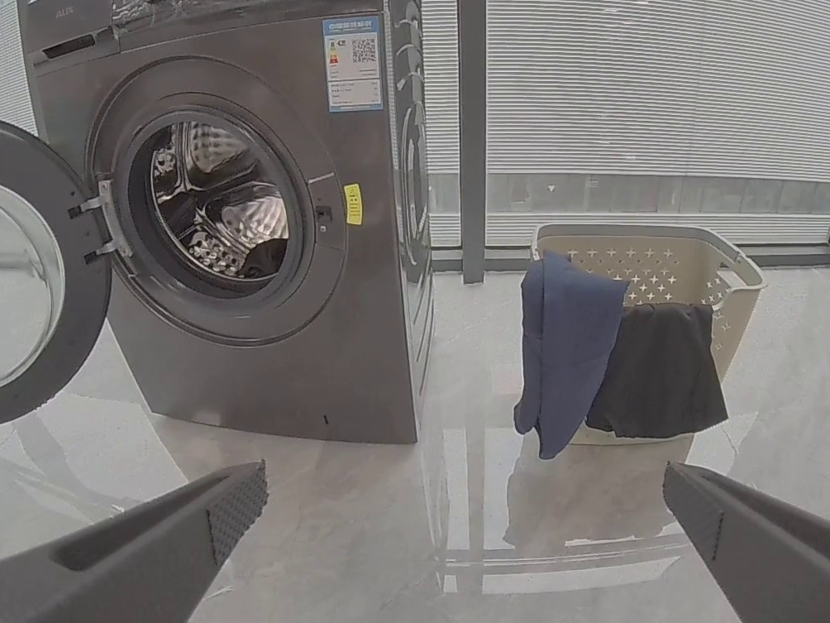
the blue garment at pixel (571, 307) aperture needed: 12.0 centimetres
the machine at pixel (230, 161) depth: 84.0 centimetres
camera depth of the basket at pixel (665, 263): 81.8 centimetres
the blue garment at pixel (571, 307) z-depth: 56.5 centimetres
